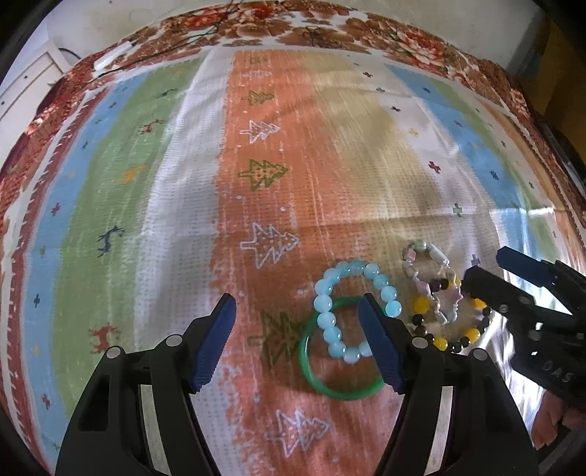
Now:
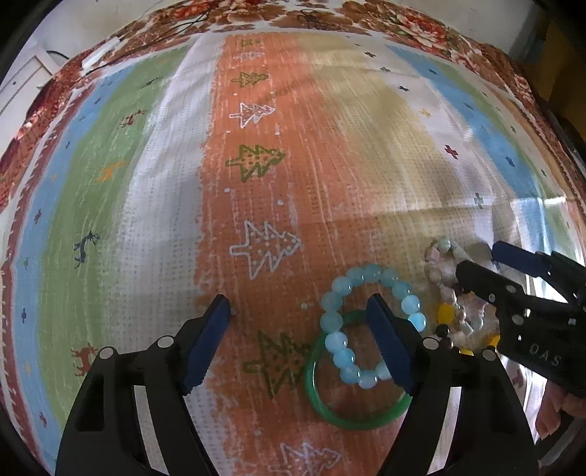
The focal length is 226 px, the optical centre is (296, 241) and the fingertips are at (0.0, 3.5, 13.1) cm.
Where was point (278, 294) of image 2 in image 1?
[279, 281]
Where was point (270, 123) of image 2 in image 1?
[275, 140]
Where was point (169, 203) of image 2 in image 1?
[188, 205]
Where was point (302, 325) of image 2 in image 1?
[298, 306]
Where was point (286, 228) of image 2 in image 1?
[287, 230]
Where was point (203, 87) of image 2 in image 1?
[215, 103]
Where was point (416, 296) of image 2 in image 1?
[394, 287]
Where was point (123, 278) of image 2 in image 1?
[146, 265]
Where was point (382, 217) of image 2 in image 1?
[367, 223]
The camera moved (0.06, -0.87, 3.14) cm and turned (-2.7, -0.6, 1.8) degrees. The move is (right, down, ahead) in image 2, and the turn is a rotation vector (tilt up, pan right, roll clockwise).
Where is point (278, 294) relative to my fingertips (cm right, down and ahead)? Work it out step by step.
In image 1: (279, 281)
Lens distortion: small
Without the rotation = (279, 281) rotated by (2.7, 0.6, -1.8) degrees = (283, 271)
Shift in y = 271 − 294 = -23 px
Pixels from centre = 271 − 241 = 30 px
Depth = (focal length × move down − pixels from centre × move ahead) / shift = (226 × (-0.87) − 30 × 3.14) / (-23) = (-196.62 − 94.2) / (-23) = -290.82 / (-23) = 12.6 cm
Right of the camera = (x − centre x) × depth / focal length = (278 − 296) × 12.6 / 226 = -1.0 cm
Down from the camera = (y − centre y) × depth / focal length = (294 − 241) × 12.6 / 226 = 3.0 cm
Offset = (right, down, depth) − fingertips = (-1.0, 3.0, 12.6) − (0.0, 3.5, 13.1) = (-1.0, -0.5, -0.5) cm
Between the fingers? yes
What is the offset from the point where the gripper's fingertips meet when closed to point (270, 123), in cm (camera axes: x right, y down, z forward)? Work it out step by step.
In image 1: (275, 140)
Lens distortion: too large to triangulate
Depth ≈ 17.2 cm
Right of the camera ≈ -2.3 cm
Down from the camera ≈ -10.0 cm
Offset = (right, down, depth) − fingertips = (-2.3, -10.0, 17.2) − (0.0, 3.5, 13.1) = (-2.3, -13.5, 4.1) cm
Between the fingers? no
